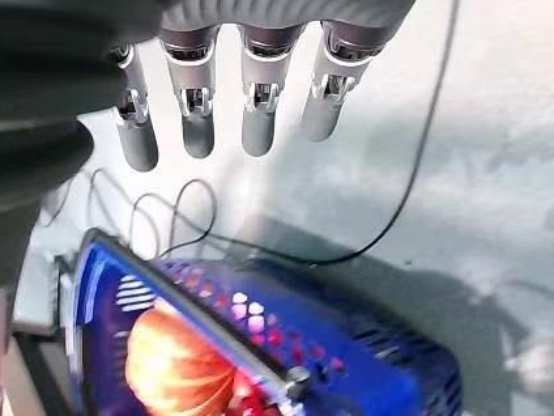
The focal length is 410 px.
nearer of the spot at (272, 224) and the spot at (72, 168)	the spot at (72, 168)
deeper object, the spot at (357, 12) vs the spot at (109, 292)	the spot at (109, 292)
closer to camera (the spot at (536, 55) vs the spot at (265, 59))	the spot at (265, 59)
depth of the spot at (477, 97)	56.9cm
